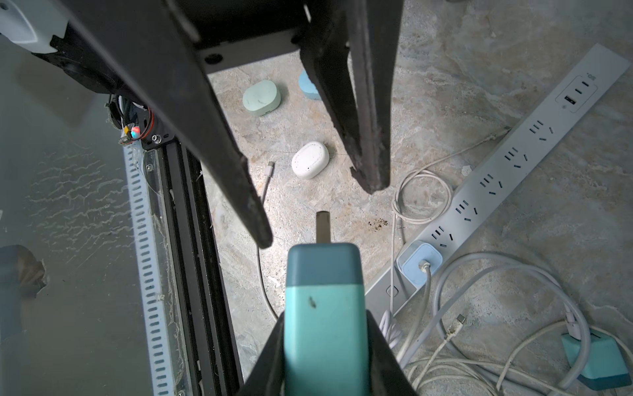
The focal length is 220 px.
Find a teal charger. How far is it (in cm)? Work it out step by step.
Pixel: (326, 347)
Opposite edges: (284, 321), (366, 318)
Size in pixels = sqrt((366 - 284)**2 + (321 - 318)**2) = 82 px
Physical size ~ 2.7 cm
Depth = focal length * physical size / size in pixels = 220 * 2.7 / 82 = 7.2 cm
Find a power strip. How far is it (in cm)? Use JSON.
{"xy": [539, 131], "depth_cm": 27.6}
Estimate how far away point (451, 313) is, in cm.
29.7
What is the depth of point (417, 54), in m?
0.34
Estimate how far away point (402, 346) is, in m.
0.30
